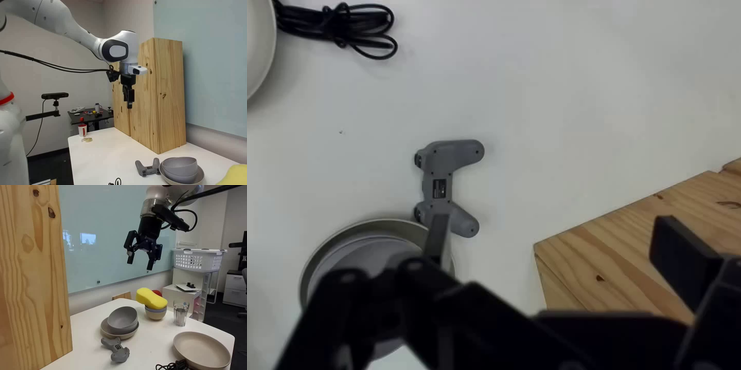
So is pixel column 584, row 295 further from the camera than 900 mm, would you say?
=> no
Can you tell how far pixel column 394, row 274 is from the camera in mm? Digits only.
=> 115
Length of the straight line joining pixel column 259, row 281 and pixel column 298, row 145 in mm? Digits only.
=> 207
